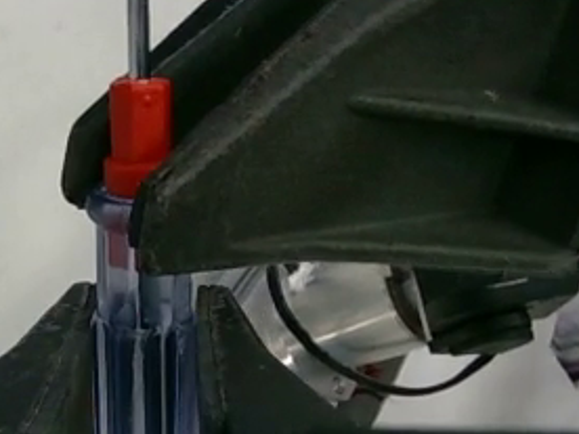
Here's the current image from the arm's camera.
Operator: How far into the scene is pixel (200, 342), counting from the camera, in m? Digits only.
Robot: 0.114
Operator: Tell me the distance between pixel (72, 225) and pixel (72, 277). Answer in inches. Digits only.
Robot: 1.1
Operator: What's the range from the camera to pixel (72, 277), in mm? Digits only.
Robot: 393
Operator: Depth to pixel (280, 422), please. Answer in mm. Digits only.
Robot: 85
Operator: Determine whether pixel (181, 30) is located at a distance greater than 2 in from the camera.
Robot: yes
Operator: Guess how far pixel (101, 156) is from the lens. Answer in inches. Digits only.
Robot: 4.5
